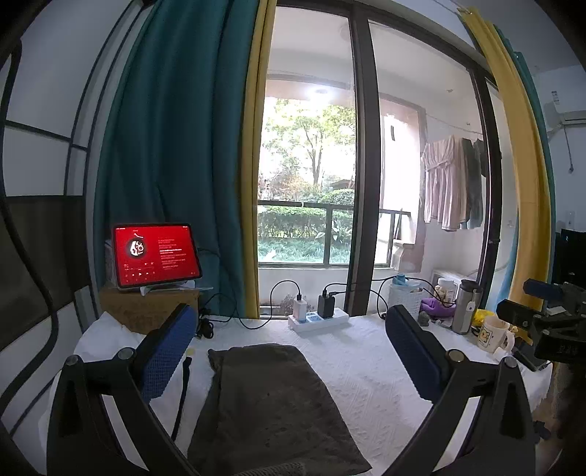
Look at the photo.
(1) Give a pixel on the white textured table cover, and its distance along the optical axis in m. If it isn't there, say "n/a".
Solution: (366,370), 0.450 meters
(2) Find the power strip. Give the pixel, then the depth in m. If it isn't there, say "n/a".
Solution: (317,319), 0.667 meters
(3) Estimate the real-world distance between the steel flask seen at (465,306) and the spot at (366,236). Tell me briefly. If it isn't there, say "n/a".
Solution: I'd say 0.418 meters.
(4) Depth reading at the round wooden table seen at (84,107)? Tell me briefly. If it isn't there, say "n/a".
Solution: n/a
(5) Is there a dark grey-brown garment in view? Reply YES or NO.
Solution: YES
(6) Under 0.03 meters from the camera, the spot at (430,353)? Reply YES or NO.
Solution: NO
